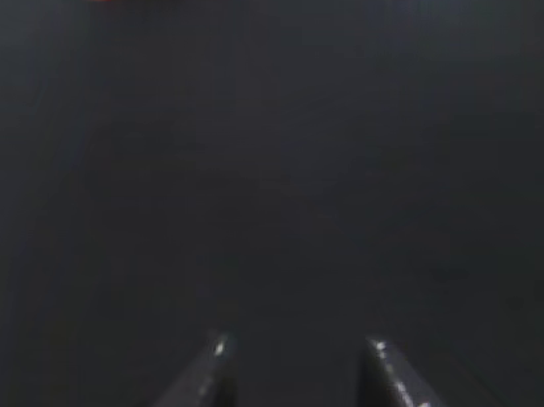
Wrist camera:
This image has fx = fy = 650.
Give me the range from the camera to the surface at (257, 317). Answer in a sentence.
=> Its depth is about 12.0 inches.
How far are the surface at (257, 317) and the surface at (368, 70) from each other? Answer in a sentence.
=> They're about 7.2 inches apart.
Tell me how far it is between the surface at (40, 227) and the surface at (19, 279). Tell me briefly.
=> About 1.2 inches apart.
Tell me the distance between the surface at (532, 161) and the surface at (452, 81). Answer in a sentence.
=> It comes to 2.9 inches.
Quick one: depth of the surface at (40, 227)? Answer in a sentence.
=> It's about 13.6 inches away.
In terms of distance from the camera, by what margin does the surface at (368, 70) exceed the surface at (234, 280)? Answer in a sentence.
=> The surface at (368, 70) is 3.5 inches farther back.
